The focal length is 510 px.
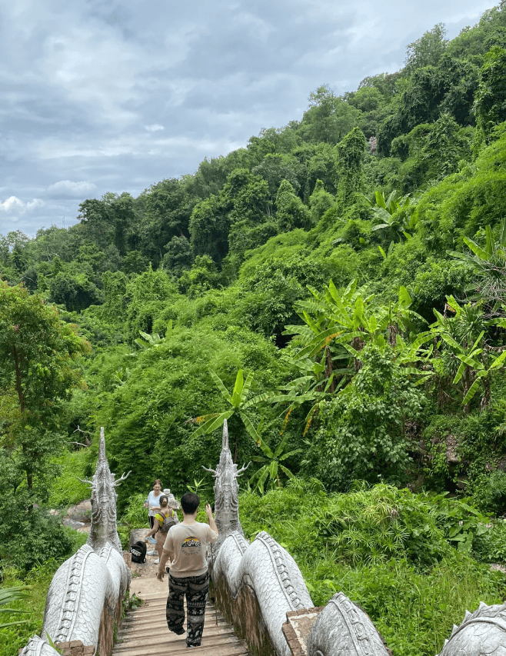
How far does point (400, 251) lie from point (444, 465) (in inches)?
351

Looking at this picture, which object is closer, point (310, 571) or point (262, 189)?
point (310, 571)

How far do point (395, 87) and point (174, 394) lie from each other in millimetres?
50139

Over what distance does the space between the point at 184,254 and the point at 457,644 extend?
1502 inches

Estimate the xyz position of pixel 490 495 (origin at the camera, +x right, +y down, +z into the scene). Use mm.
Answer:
(3189, 2254, 6887)

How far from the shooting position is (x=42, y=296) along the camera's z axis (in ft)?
33.9

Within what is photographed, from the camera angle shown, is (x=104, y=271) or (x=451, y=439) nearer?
(x=451, y=439)

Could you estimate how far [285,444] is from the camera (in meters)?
10.5

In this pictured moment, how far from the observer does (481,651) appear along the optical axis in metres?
1.65

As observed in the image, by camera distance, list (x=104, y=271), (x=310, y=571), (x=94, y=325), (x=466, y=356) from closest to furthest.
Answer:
(x=310, y=571) < (x=466, y=356) < (x=94, y=325) < (x=104, y=271)

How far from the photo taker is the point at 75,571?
10.8 feet

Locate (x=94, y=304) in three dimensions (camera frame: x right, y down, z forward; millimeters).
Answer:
(-11240, -1641, 36438)

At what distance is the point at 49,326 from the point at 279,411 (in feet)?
17.3

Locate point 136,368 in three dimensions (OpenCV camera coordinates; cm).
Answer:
(-306, 107, 1348)

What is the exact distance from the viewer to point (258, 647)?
3.37m

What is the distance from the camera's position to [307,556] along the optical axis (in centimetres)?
567

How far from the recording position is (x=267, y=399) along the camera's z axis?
1018 cm

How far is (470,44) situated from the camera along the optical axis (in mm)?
40438

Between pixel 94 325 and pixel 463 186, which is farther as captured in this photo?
pixel 94 325

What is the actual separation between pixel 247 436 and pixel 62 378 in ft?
13.1

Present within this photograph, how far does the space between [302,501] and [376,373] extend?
7.42 feet

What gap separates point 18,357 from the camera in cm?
1020

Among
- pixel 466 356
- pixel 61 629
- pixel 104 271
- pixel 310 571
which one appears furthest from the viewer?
pixel 104 271
